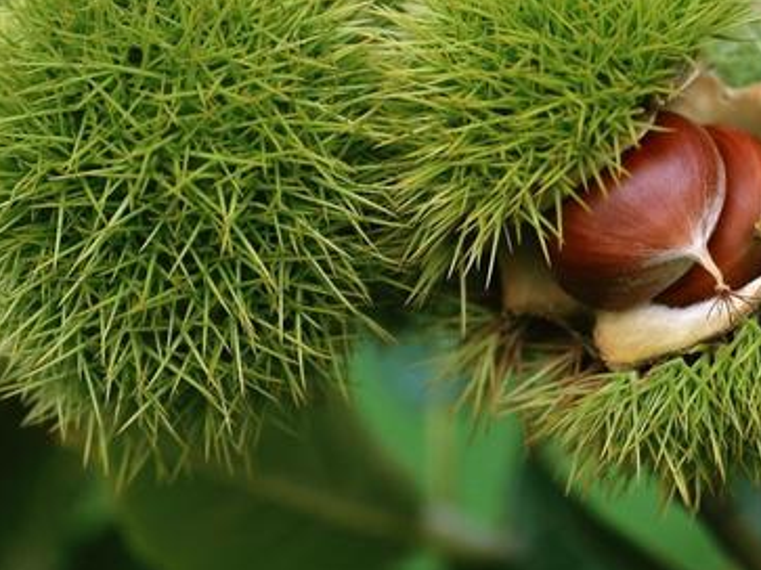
[request] Please estimate how far the brown chestnut nut at column 642, row 218 lies from the green spiky husk at column 162, row 185. Give it in m. Reply in plain English.
[reply] Best guess: 0.06 meters.
[request] Distance of the point at column 235, row 302 from camera < 0.4 meters? Yes or no?
[reply] Yes
[request] the depth at the brown chestnut nut at column 642, row 218? Give it in m. Reply in plain English.
[reply] Approximately 0.33 meters.
[request] Which is at a greater distance from the camera, the green spiky husk at column 162, row 185 or the point at column 378, row 466? Reply in plain English.
[reply] The point at column 378, row 466 sits farther back.
[request] I want to know how far the point at column 487, row 200 is from the camera. Give it in m. Reply in plain English.
[reply] Estimated at 0.33 meters.
[request] From this vantage point, how far off is the point at column 191, row 99? Give it in m. Reply in plain English.
[reply] 0.32 meters or so.
[request] In three-dimensional space, how far apart are the point at column 191, row 99 and the point at column 378, row 466? Give it in m. Reply in plain English.
[reply] Somewhere around 0.14 meters.
[request] how far is the point at column 235, row 302 from the point at column 487, row 200 in real life
Give it in m. Reply in plain English.
[reply] Just about 0.04 meters.
